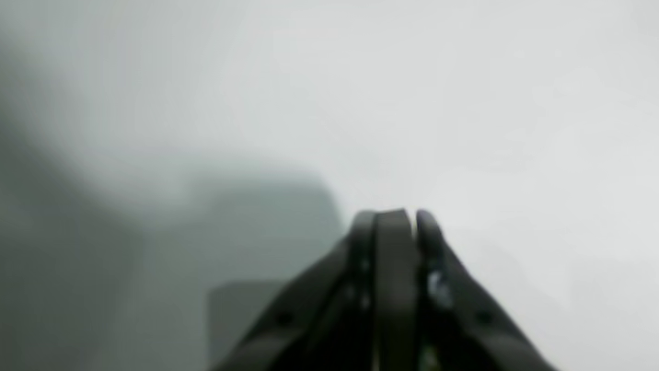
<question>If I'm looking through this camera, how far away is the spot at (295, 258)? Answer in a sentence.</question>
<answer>From the lens, the spot at (295, 258) is about 153 millimetres away.</answer>
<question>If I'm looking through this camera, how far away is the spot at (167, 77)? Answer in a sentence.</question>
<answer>From the lens, the spot at (167, 77) is about 163 millimetres away.</answer>
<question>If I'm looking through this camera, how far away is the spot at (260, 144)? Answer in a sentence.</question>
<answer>From the lens, the spot at (260, 144) is about 155 millimetres away.</answer>
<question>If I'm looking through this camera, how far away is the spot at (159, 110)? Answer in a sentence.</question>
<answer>From the lens, the spot at (159, 110) is about 164 millimetres away.</answer>
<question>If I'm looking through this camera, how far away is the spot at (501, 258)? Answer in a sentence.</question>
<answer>From the lens, the spot at (501, 258) is about 135 millimetres away.</answer>
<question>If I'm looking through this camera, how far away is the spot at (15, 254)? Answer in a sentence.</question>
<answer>From the lens, the spot at (15, 254) is about 181 millimetres away.</answer>
